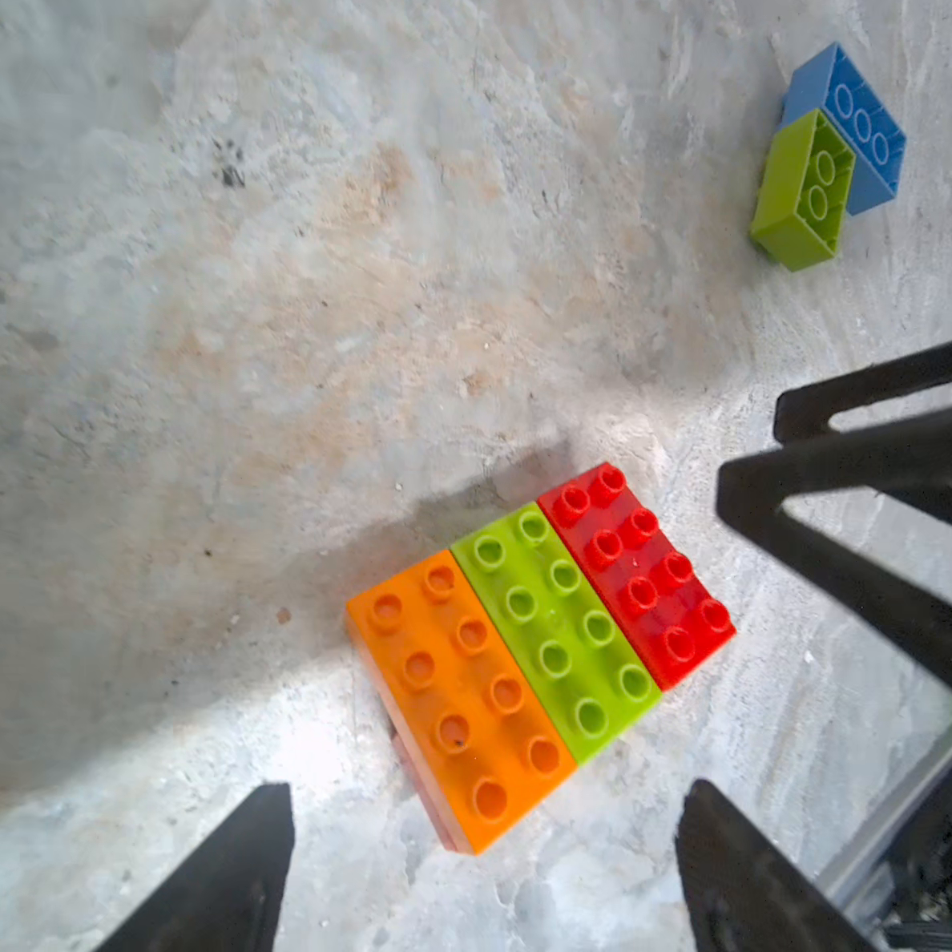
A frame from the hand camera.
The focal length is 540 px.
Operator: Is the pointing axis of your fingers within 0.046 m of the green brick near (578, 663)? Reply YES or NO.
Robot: YES
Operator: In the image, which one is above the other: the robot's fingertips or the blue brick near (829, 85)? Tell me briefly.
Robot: In the image, the blue brick near (829, 85) is above the robot's fingertips.
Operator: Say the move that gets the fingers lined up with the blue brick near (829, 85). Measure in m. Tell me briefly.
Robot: About 0.147 m right and 0.130 m up.
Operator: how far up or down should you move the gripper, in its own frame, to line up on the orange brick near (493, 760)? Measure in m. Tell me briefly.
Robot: It's 0.023 m down in the gripper's frame.
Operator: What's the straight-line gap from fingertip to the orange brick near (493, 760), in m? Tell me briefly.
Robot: The gap is 0.034 m.
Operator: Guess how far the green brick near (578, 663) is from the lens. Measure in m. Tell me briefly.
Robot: The depth is 0.142 m.
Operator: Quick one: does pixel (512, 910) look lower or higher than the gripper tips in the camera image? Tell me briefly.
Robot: Pixel (512, 910) is lower in the camera image.
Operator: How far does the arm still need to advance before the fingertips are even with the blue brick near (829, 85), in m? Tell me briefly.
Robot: Around 0.216 m to go.
